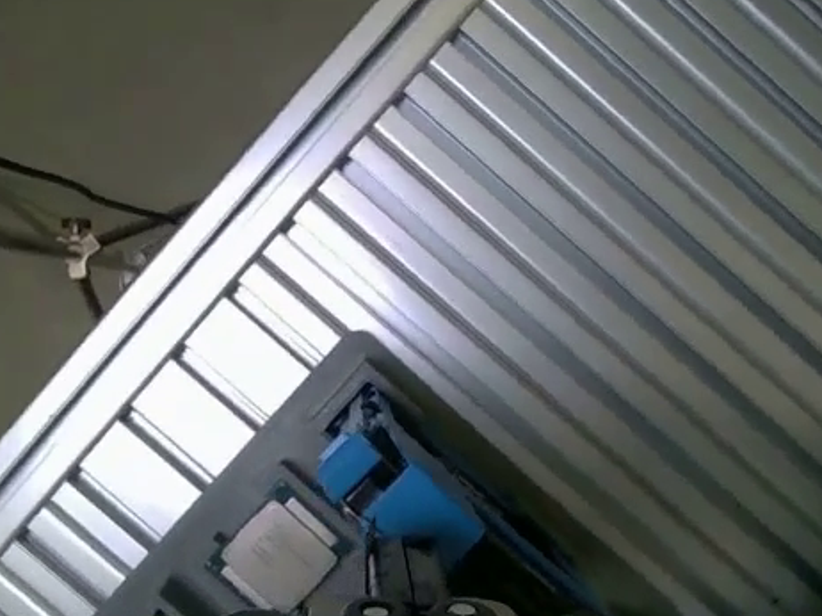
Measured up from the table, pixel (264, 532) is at 0.9 inches.
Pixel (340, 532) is 0.7 inches above the table.
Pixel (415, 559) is 7.6 inches above the table.
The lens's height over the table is 13.1 inches.
